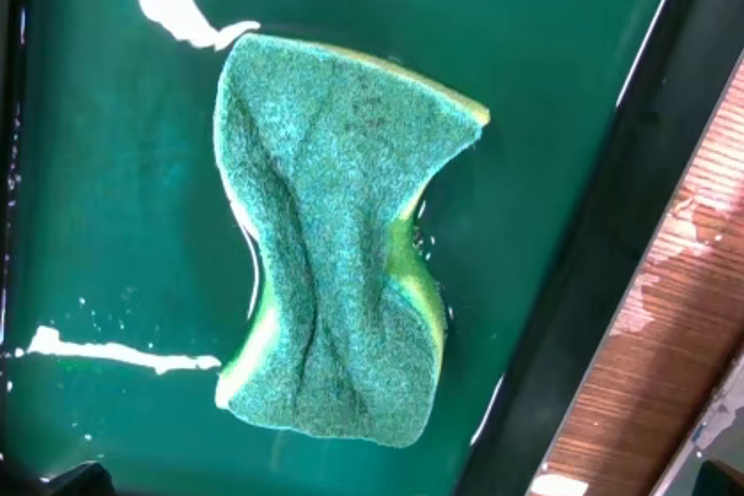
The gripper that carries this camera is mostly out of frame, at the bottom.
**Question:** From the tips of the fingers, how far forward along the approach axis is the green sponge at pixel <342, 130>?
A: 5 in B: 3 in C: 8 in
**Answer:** B

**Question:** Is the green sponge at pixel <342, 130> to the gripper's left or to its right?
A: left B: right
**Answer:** A

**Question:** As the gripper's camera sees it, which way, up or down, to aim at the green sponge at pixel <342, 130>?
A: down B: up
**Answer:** B

